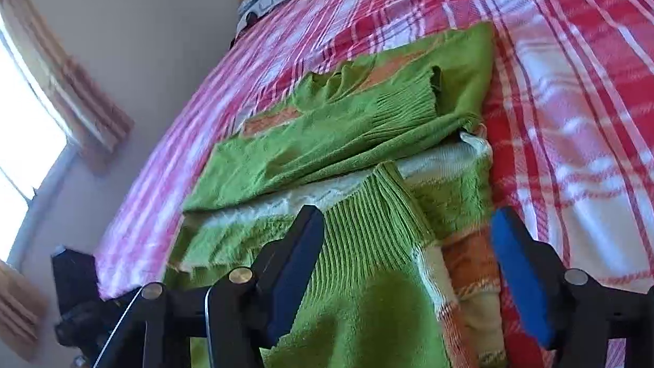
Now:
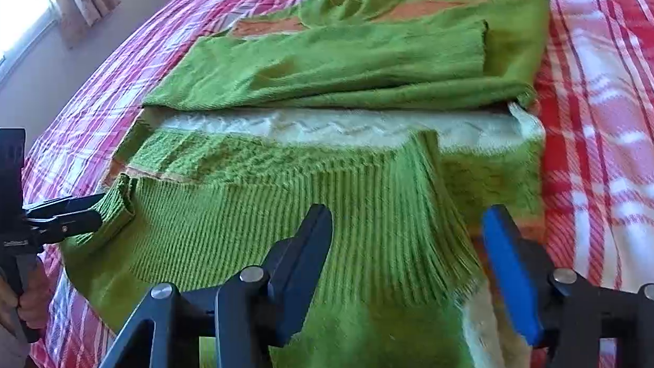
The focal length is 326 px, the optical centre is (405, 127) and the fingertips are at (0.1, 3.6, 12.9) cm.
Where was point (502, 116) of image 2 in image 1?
[460, 145]
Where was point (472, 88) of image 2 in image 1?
[428, 130]
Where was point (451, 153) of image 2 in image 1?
[422, 186]
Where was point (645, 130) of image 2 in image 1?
[586, 112]
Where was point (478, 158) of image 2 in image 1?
[443, 185]
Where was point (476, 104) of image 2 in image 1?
[436, 142]
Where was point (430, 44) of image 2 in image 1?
[395, 101]
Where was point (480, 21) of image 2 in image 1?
[430, 68]
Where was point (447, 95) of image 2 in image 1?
[412, 141]
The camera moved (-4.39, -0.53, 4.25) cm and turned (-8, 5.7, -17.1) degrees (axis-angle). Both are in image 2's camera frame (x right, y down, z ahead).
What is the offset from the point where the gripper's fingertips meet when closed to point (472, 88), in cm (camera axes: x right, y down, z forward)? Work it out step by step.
In image 1: (428, 130)
Lens distortion: small
Corrected for the turn = (428, 130) rotated by (8, -5.7, 17.1) degrees = (401, 87)
Shift in x = 401 − 472 = -71 px
Pixels from centre = 401 − 405 = -4 px
Depth = (focal length × move right − pixels from centre × move ahead) / shift = (326 × (-4.39) − (-4) × 4.25) / (-71) = (-1431.14 − (-17)) / (-71) = -1414.14 / (-71) = 19.9 cm
Right of the camera = (x − centre x) × depth / focal length = (472 − 405) × 19.9 / 326 = 4.1 cm
Down from the camera = (y − centre y) × depth / focal length = (88 − 127) × 19.9 / 326 = -2.4 cm
Offset = (right, down, depth) − fingertips = (4.1, -2.4, 19.9) − (0.1, 3.6, 12.9) = (4.0, -6.0, 7.0) cm
Would the fingertips close on that exact spot? no
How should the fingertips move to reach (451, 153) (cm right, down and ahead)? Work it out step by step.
In image 1: (422, 186)
Lens distortion: small
Corrected for the turn = (422, 186) rotated by (8, -5.7, 17.1) degrees = (379, 138)
Shift in x = 379 − 451 = -72 px
Pixels from centre = 379 − 405 = -26 px
Depth = (focal length × move right − pixels from centre × move ahead) / shift = (326 × (-4.39) − (-26) × 4.25) / (-72) = (-1431.14 − (-110.5)) / (-72) = -1320.64 / (-72) = 18.3 cm
Right of the camera = (x − centre x) × depth / focal length = (451 − 405) × 18.3 / 326 = 2.6 cm
Down from the camera = (y − centre y) × depth / focal length = (153 − 127) × 18.3 / 326 = 1.5 cm
Offset = (right, down, depth) − fingertips = (2.6, 1.5, 18.3) − (0.1, 3.6, 12.9) = (2.5, -2.1, 5.4) cm
Would the fingertips close on that exact spot? no
